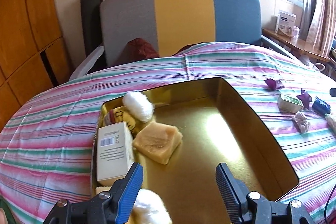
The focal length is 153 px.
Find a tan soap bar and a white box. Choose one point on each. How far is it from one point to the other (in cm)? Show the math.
Tan soap bar: pixel (157, 141), depth ≈ 23.4 cm
White box: pixel (113, 149), depth ≈ 20.7 cm
Difference across the image ≈ 6.4 cm
Depth difference = 23.4 − 20.7 = 2.7 cm
Straight-line distance = √(difference across the image² + depth difference²) = √(6.4² + 2.7²) = 6.9 cm
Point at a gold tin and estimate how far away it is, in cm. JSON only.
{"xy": [257, 130], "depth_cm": 24.3}
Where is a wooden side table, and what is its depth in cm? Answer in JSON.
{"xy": [292, 44], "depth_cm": 75.2}
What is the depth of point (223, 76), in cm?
42.9
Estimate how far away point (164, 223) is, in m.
0.160
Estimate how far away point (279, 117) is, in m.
0.311
